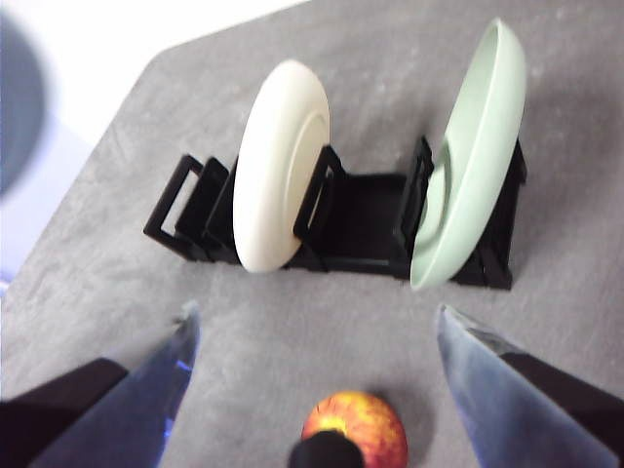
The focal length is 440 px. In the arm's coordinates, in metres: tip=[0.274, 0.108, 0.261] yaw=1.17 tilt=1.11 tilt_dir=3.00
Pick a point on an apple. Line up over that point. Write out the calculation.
Apple: at (356, 429)
Where the gripper would land: below the picture
Offset right in the picture ≈ -0.064 m
Offset up in the picture ≈ 0.018 m
Picture right, in the arm's axes = (cos(yaw), sin(yaw)) = (cos(1.17), sin(1.17)) = (0.390, 0.921)
Picture up, in the arm's axes = (-sin(yaw), cos(yaw)) = (-0.921, 0.390)
Move = offset right × picture right + offset up × picture up = -0.064 × (0.390, 0.921) + 0.018 × (-0.921, 0.390) = (-0.042, -0.052) m
Target = tip + move = (0.274, 0.108) + (-0.042, -0.052) = (0.232, 0.056) m
Distance to move = √((-0.042)² + (-0.052)²) = 0.067 m
Lined up before moving (within 0.02 m)? 0.067 ≥ 0.02, so no
